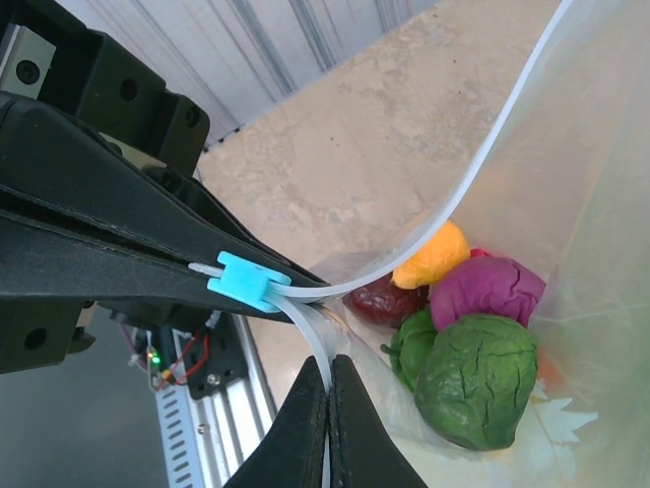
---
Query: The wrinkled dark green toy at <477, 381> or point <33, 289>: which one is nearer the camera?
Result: Point <33, 289>.
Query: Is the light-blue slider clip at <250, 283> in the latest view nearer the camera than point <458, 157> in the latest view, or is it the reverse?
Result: The light-blue slider clip at <250, 283> in the latest view.
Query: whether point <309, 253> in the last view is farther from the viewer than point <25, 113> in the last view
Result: Yes.
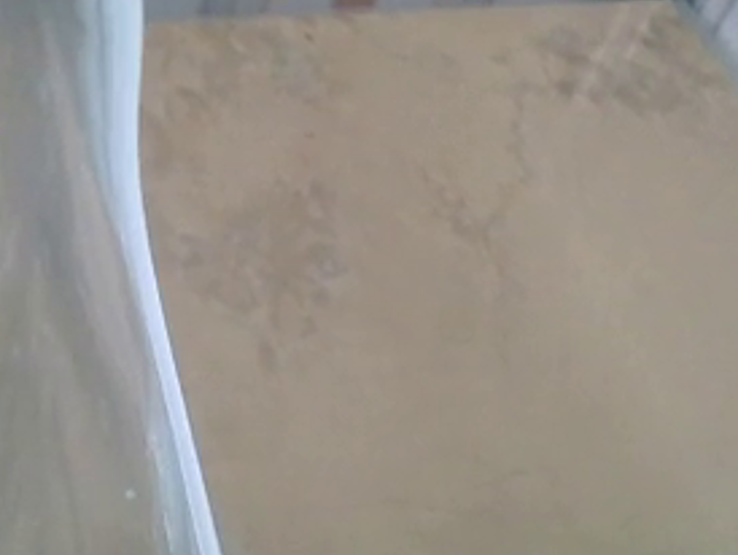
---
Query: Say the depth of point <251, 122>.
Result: Approx. 67.3 centimeters.
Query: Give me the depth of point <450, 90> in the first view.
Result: Approx. 48.8 centimeters.
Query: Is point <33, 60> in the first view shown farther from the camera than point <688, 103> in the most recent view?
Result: No.
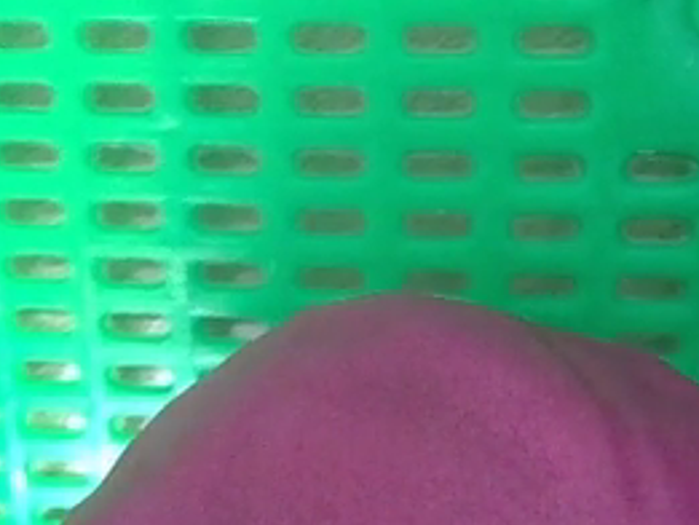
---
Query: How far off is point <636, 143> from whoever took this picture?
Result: Approx. 11.0 centimeters.
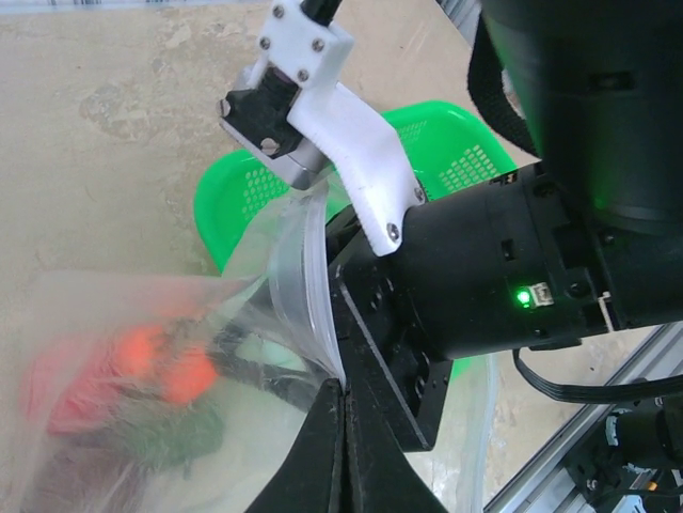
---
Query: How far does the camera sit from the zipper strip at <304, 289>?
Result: Approx. 12.4 centimeters.
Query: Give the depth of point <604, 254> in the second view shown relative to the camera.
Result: Approx. 67.5 centimeters.
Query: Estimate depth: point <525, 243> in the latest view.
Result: Approx. 11.5 centimeters.
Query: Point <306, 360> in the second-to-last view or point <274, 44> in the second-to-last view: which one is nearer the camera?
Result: Point <306, 360> in the second-to-last view.
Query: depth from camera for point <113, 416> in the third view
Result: Approx. 13.2 centimeters.
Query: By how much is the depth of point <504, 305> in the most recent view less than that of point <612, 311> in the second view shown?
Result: 52.5 centimeters.
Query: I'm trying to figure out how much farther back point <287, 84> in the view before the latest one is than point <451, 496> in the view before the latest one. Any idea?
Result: Approx. 3.5 centimeters.
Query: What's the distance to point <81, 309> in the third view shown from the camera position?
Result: Approx. 12.7 centimeters.
